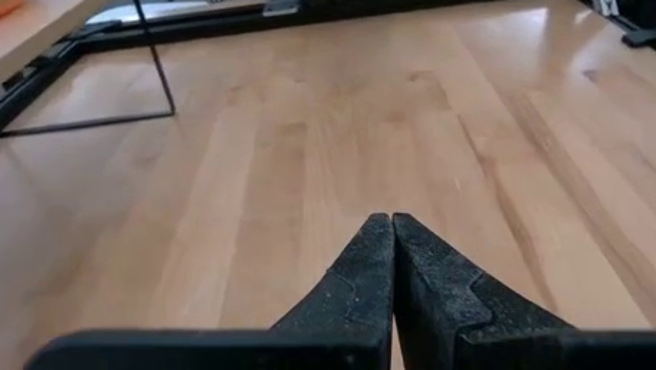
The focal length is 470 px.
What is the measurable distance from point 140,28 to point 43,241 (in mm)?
458

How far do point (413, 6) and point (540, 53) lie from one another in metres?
0.226

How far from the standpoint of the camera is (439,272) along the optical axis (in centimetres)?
7.6

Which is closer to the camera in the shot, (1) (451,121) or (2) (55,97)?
(1) (451,121)

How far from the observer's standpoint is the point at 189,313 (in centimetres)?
28.9

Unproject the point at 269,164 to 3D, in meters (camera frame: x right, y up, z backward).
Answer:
(-0.049, 0.018, -0.402)

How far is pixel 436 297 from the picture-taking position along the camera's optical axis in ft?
0.225

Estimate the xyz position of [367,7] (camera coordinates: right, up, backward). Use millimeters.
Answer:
(57, 254, -656)

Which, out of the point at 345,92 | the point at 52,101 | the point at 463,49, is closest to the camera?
the point at 345,92

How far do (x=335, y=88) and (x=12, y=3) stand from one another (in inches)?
11.28

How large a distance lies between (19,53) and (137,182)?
14.8 centimetres

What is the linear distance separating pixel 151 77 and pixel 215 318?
16.07 inches

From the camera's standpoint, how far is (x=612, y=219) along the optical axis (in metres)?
0.294

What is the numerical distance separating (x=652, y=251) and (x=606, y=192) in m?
0.056

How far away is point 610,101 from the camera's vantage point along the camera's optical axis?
401 mm

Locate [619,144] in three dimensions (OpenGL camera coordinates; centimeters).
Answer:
(22.8, 3.1, -35.2)

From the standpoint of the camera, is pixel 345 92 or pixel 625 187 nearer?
pixel 625 187

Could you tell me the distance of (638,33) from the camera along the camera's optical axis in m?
0.490

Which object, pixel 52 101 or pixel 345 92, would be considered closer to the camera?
pixel 345 92

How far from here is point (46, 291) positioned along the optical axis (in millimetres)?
321

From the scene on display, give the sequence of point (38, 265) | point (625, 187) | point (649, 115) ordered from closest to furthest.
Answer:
1. point (625, 187)
2. point (38, 265)
3. point (649, 115)

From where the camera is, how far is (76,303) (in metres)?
0.308

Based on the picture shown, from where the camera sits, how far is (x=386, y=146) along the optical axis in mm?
398
